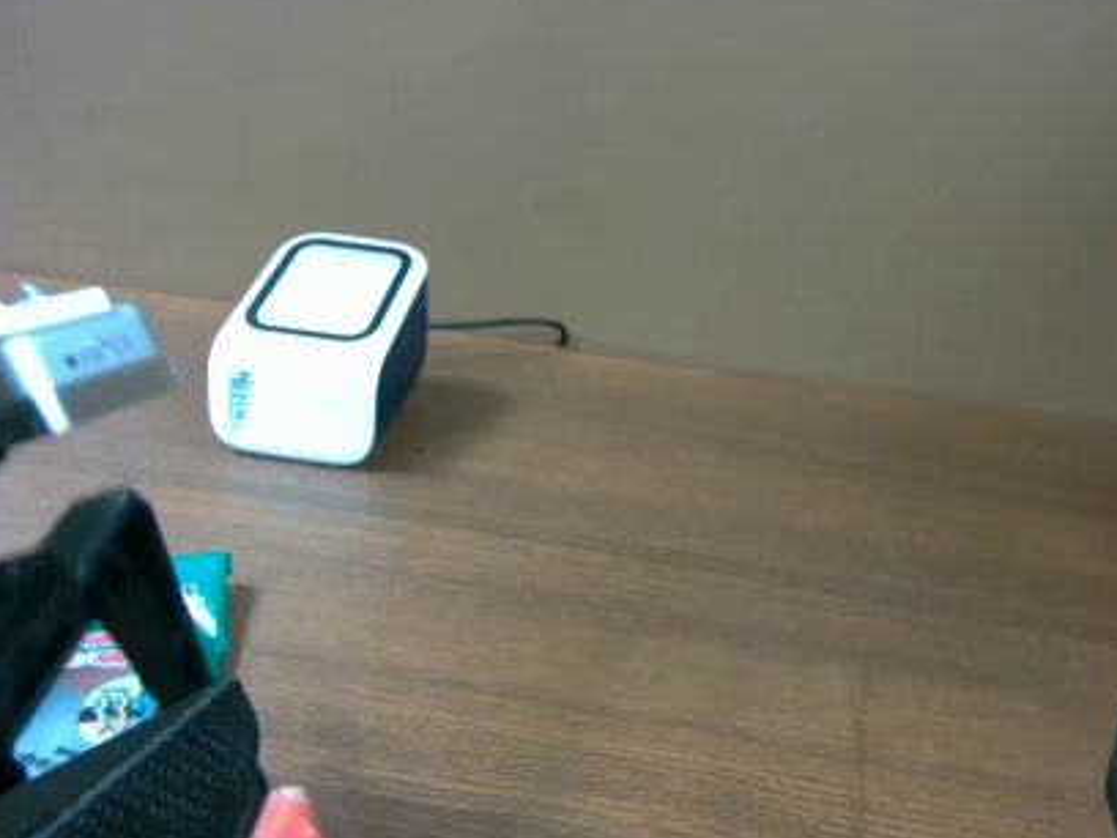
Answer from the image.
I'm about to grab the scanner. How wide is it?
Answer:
0.103m
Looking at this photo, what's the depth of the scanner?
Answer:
0.451m
